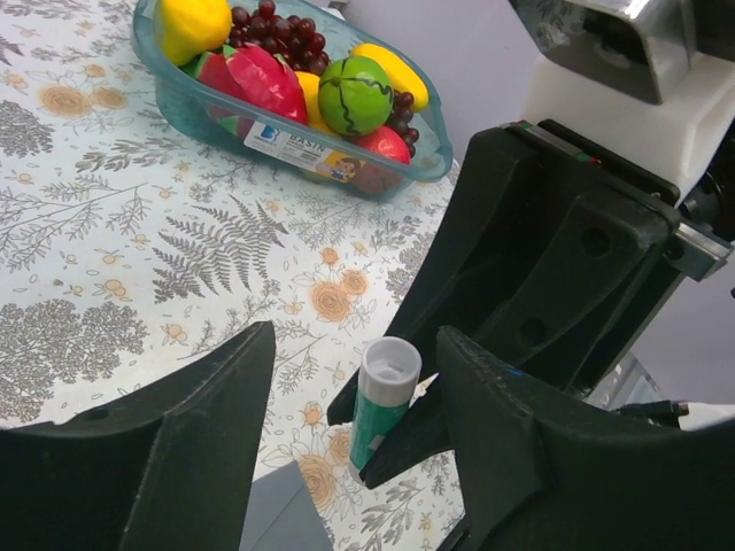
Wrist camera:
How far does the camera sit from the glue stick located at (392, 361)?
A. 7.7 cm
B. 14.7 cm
B
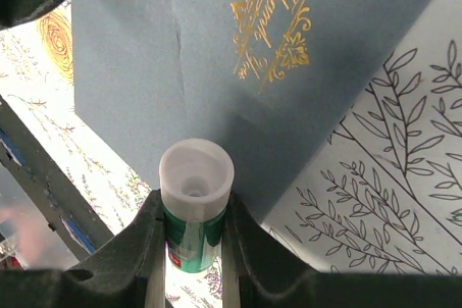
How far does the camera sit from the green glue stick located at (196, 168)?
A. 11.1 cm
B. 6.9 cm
A
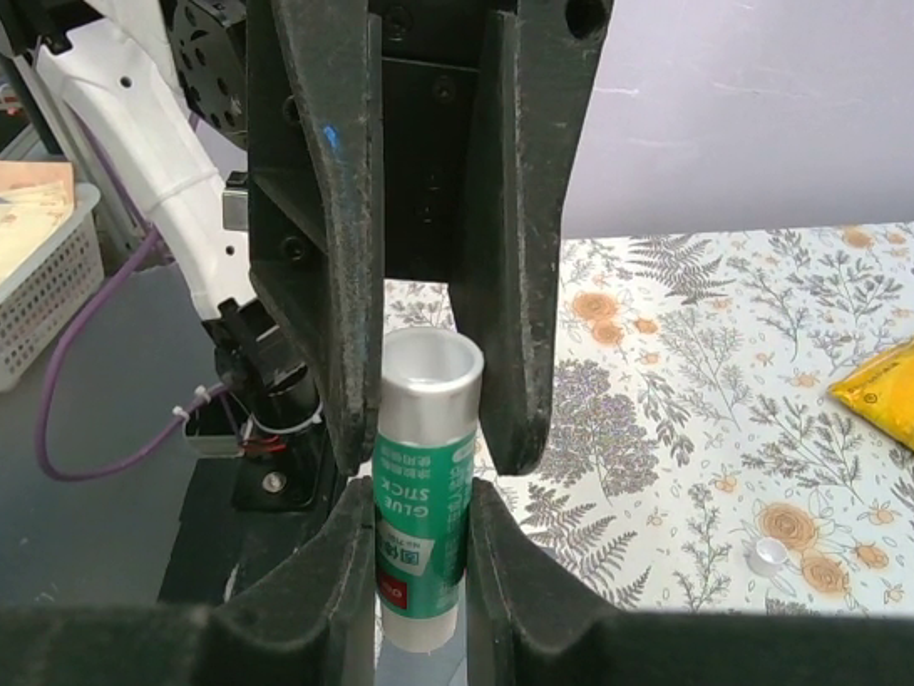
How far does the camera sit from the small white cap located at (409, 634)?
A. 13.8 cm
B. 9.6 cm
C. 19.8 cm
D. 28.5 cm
A
